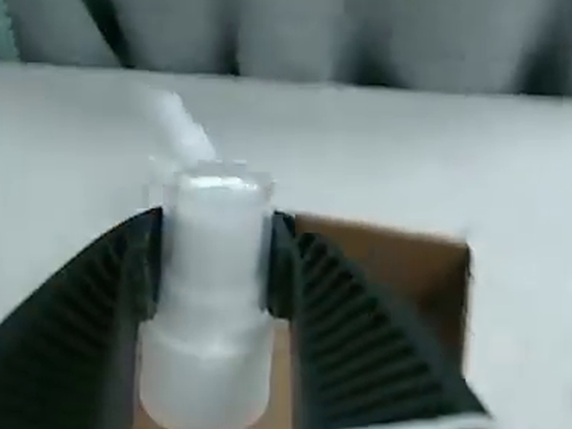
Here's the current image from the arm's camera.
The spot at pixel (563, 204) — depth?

That's 44.9 centimeters.

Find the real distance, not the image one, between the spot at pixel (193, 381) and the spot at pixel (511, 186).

Straight line: 36.7 centimeters.

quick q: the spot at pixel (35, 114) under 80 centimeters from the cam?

Yes.

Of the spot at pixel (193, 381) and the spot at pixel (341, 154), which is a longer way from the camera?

I'd go with the spot at pixel (341, 154).

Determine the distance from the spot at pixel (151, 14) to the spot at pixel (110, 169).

roughly 13.1 centimeters

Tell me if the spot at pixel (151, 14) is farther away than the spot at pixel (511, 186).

Yes.

